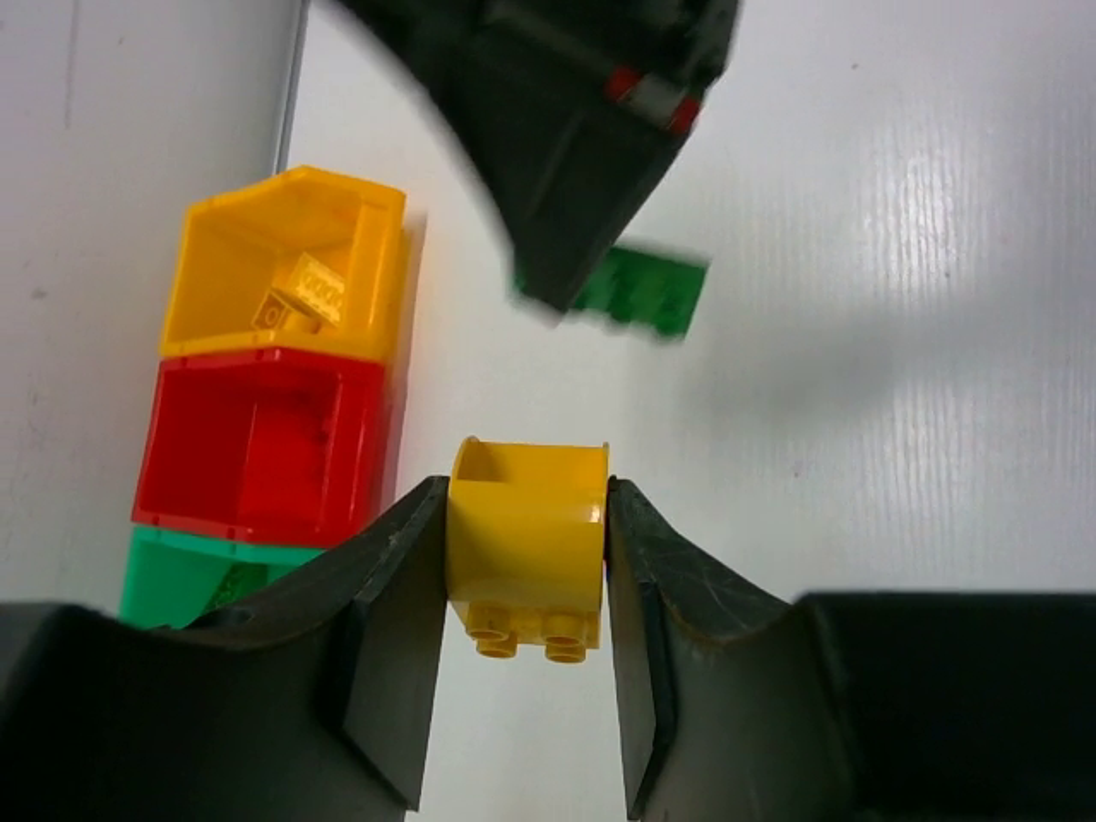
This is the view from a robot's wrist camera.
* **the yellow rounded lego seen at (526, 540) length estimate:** 4.3 cm
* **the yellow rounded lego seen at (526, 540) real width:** 3.1 cm
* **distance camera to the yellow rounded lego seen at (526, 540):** 12.9 cm
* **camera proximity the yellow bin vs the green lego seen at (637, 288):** the green lego
